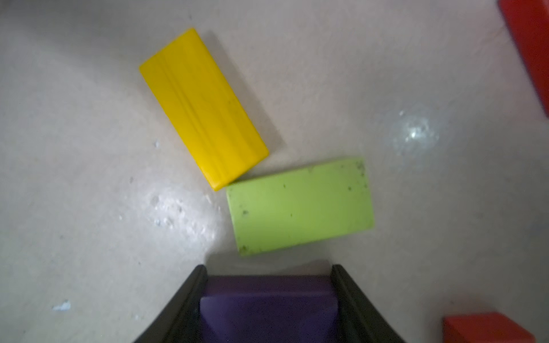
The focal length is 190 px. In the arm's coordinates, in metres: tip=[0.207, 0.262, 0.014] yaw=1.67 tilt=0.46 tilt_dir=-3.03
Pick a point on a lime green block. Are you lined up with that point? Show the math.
Lime green block: at (311, 204)
Spot straight below the gripper: (272, 280)
Offset right in the image ≈ 0.017 m
Offset up in the image ≈ 0.038 m
Image right, in the arm's axes = (cos(yaw), sin(yaw)) = (cos(1.67), sin(1.67)) = (-0.099, 0.995)
Image up, in the arm's axes = (-sin(yaw), cos(yaw)) = (-0.995, -0.099)
Move = offset right × image right + offset up × image up = 0.017 × (-0.099, 0.995) + 0.038 × (-0.995, -0.099) = (-0.039, 0.013) m
Target = tip + move = (0.207, 0.262) + (-0.039, 0.013) = (0.168, 0.275) m
Length of the move = √((-0.039)² + 0.013²) = 0.041 m
Lined up (within 0.02 m)? 0.041 ≥ 0.02, so no
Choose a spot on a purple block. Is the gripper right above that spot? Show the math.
Purple block: at (252, 309)
Spot straight below the gripper: (272, 280)
Offset right in the image ≈ -0.008 m
Offset up in the image ≈ -0.003 m
Image right, in the arm's axes = (cos(yaw), sin(yaw)) = (cos(1.67), sin(1.67)) = (-0.099, 0.995)
Image up, in the arm's axes = (-sin(yaw), cos(yaw)) = (-0.995, -0.099)
Move = offset right × image right + offset up × image up = -0.008 × (-0.099, 0.995) + (-0.003) × (-0.995, -0.099) = (0.004, -0.008) m
Target = tip + move = (0.207, 0.262) + (0.004, -0.008) = (0.211, 0.254) m
Length of the move = √(0.004² + (-0.008)²) = 0.009 m
Lined up (within 0.02 m)? 0.009 < 0.02, so yes
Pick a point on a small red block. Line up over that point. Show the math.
Small red block: at (483, 327)
Spot straight below the gripper: (272, 280)
Offset right in the image ≈ 0.103 m
Offset up in the image ≈ -0.020 m
Image right, in the arm's axes = (cos(yaw), sin(yaw)) = (cos(1.67), sin(1.67)) = (-0.099, 0.995)
Image up, in the arm's axes = (-sin(yaw), cos(yaw)) = (-0.995, -0.099)
Move = offset right × image right + offset up × image up = 0.103 × (-0.099, 0.995) + (-0.020) × (-0.995, -0.099) = (0.010, 0.104) m
Target = tip + move = (0.207, 0.262) + (0.010, 0.104) = (0.217, 0.366) m
Length of the move = √(0.010² + 0.104²) = 0.104 m
Already lined up (within 0.02 m)? 0.104 ≥ 0.02, so no
